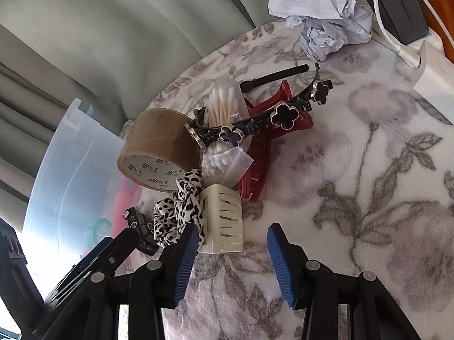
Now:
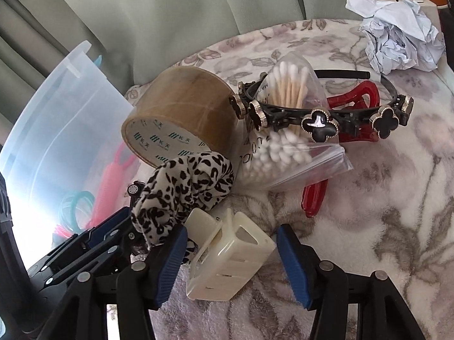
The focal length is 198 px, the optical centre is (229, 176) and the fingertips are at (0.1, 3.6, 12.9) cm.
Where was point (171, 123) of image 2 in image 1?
[149, 155]
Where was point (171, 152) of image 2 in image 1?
[160, 174]
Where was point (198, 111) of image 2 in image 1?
[166, 141]
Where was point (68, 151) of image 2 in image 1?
[83, 189]
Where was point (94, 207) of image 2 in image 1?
[111, 230]
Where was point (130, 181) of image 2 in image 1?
[132, 205]
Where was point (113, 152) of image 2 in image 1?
[119, 183]
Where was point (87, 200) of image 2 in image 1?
[104, 226]
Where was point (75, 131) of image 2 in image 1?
[86, 172]
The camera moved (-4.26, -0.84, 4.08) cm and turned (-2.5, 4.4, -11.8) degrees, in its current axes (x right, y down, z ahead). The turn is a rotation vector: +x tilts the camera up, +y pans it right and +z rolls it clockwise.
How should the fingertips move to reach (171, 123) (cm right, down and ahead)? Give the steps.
In image 1: (149, 155)
Lens distortion: too large to triangulate
Depth: about 11.0 cm
Right of the camera: about -3.5 cm
Down from the camera: about -3.1 cm
From the fingertips = (right, down, depth) - fingertips = (-3.5, -3.1, 11.0) - (0.1, 3.6, 12.9) = (-3.6, -6.7, -1.9) cm
Is that point where the fingertips would close? no
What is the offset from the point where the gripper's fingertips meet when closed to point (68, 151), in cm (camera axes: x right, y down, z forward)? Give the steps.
In image 1: (83, 189)
Lens distortion: too large to triangulate
Depth: about 15.3 cm
Right of the camera: about -16.6 cm
Down from the camera: about -2.5 cm
From the fingertips = (right, down, depth) - fingertips = (-16.6, -2.5, 15.3) - (0.1, 3.6, 12.9) = (-16.7, -6.1, 2.4) cm
Is that point where the fingertips would close? no
